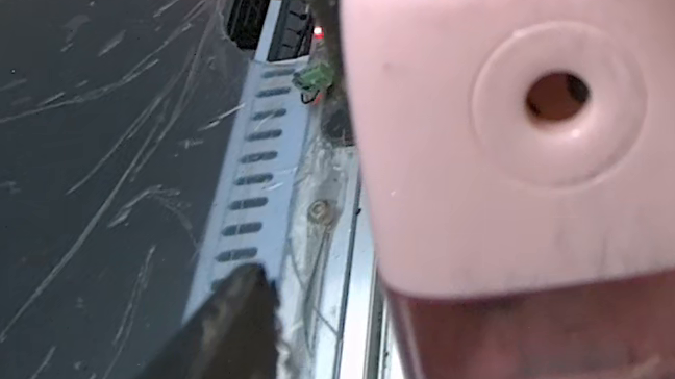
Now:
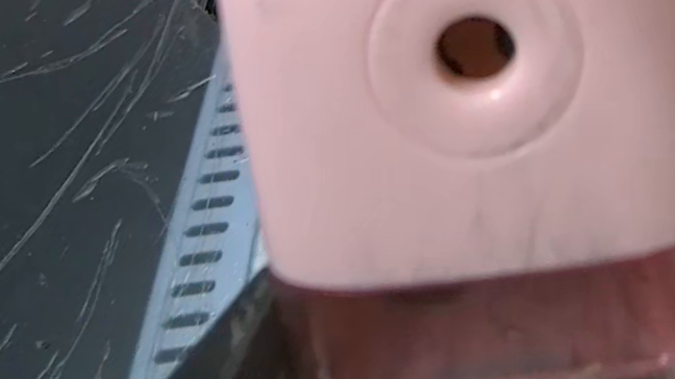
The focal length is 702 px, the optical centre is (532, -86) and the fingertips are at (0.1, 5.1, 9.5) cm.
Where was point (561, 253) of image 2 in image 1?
[628, 264]
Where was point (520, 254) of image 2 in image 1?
[594, 266]
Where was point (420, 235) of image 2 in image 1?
[511, 252]
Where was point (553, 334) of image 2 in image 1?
[611, 335]
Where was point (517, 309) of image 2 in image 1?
[578, 314]
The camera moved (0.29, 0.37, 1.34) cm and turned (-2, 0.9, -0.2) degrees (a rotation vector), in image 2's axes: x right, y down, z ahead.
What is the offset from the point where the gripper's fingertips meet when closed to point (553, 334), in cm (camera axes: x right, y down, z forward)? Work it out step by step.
Same point in image 1: (611, 335)
Lens distortion: small, but non-square pixels can throw off triangulation
Depth ≈ 8.3 cm
Right of the camera ≈ 0.2 cm
Down from the camera ≈ 4.6 cm
From the fingertips = (right, down, depth) - fingertips = (0.2, 4.6, 8.3) - (0.1, 5.1, 9.5) = (0.1, -0.5, -1.2) cm
Between the fingers? yes
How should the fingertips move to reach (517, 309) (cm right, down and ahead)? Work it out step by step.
Same point in image 1: (578, 314)
Lens distortion: small, but non-square pixels can throw off triangulation
Depth ≈ 8.1 cm
Right of the camera ≈ -0.2 cm
Down from the camera ≈ 4.2 cm
From the fingertips = (right, down, depth) - fingertips = (-0.2, 4.2, 8.1) - (0.1, 5.1, 9.5) = (-0.3, -0.9, -1.4) cm
Between the fingers? maybe
